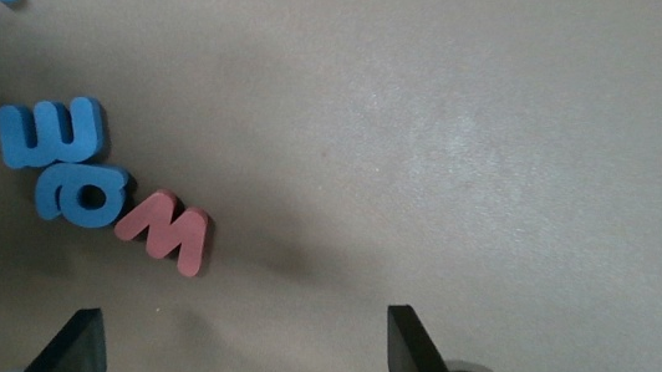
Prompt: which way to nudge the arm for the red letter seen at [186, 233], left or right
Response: left

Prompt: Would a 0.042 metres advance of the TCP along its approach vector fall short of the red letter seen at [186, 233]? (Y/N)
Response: N.

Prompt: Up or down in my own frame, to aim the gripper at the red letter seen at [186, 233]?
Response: Up.

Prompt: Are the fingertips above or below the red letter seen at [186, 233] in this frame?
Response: Below.

